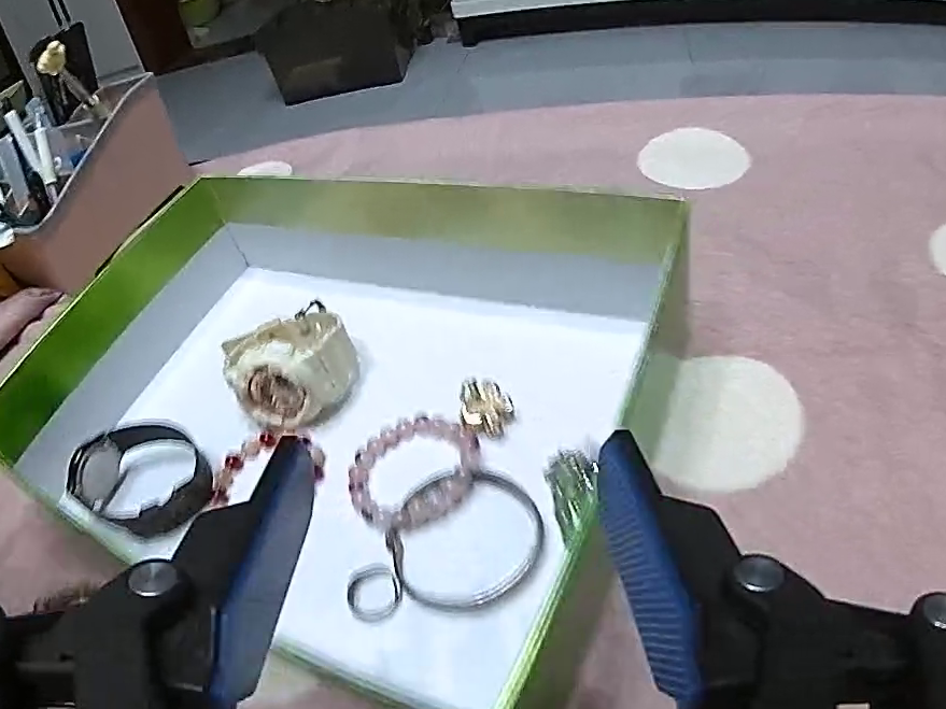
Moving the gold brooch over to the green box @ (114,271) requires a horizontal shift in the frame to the left.
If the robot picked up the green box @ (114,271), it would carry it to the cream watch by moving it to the right in the frame.
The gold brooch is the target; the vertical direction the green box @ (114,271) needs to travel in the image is down.
